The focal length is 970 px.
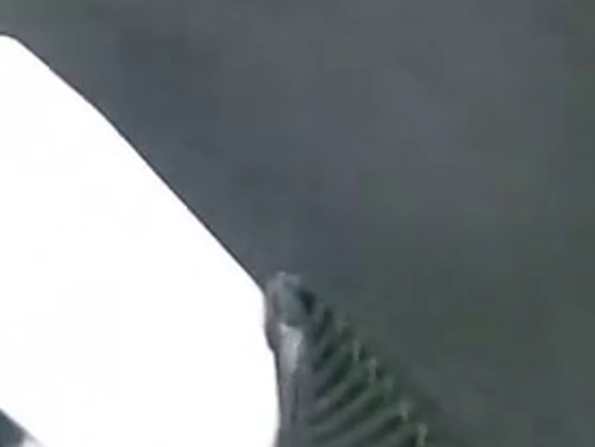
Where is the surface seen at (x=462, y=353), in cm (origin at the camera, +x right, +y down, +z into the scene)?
(2.7, 2.1, 16.5)

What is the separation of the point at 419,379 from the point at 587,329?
3.0 cm

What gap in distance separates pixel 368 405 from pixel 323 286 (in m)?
0.049

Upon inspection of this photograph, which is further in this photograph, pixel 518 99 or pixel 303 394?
pixel 518 99

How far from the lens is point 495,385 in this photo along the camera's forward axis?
16.9cm

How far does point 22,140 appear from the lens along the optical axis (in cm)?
12.0

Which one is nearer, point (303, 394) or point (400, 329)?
point (303, 394)

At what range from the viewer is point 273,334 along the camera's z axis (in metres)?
0.121

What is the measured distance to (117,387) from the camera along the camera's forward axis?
0.118m

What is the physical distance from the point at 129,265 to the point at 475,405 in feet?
0.247

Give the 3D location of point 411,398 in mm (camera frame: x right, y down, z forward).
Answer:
(12, 19, 109)

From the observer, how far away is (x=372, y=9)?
14.3cm

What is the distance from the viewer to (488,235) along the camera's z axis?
160mm

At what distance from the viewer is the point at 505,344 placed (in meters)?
0.167

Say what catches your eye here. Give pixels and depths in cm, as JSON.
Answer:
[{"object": "white plug", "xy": [37, 261], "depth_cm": 11.8}]

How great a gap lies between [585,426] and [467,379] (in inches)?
1.00

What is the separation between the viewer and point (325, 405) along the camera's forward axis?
10.7 cm

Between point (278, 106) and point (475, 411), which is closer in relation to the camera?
point (278, 106)
